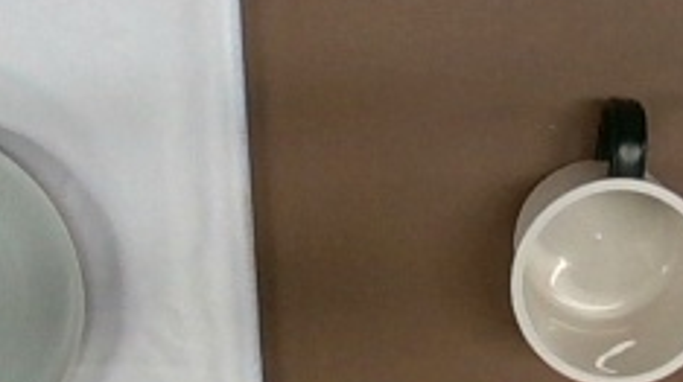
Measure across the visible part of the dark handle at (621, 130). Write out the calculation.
Physical size ≈ 3.7 cm
Endpoints: (621, 100), (621, 176)
Size in pixels = 176 - 100 = 76 px
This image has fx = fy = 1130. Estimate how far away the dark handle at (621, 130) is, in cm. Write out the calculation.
Distance = focal length · physical size / size in pixels = 1130 · 3.7 / 76 = 55.0 cm
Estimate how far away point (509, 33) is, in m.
0.57
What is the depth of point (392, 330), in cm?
59.3
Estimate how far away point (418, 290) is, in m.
0.59
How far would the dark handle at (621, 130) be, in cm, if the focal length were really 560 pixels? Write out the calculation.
Distance = focal length · physical size / size in pixels = 560 · 3.7 / 76 = 27.3 cm
